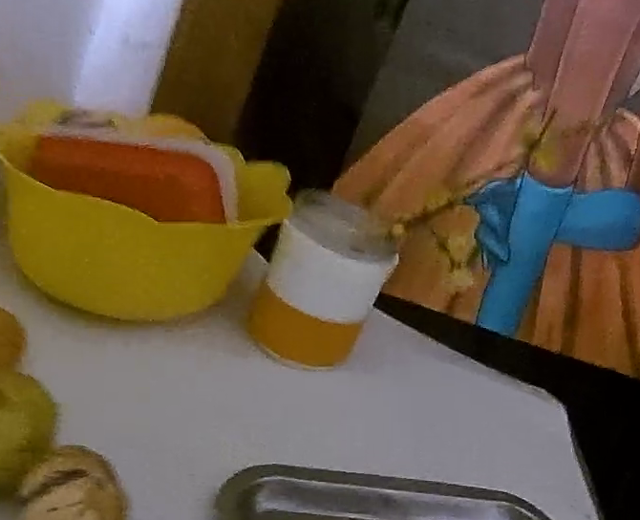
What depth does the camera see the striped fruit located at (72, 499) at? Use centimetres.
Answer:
26.2 cm
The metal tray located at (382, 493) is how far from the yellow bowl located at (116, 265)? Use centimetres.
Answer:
20.7 cm
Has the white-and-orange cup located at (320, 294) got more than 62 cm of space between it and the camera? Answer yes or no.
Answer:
No
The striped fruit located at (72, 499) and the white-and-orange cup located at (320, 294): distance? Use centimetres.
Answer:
24.5 cm
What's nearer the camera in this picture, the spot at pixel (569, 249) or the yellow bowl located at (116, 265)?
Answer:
The yellow bowl located at (116, 265)
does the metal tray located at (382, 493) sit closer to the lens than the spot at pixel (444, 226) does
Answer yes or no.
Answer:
Yes
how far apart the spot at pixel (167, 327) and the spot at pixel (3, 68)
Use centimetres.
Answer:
21.5 cm
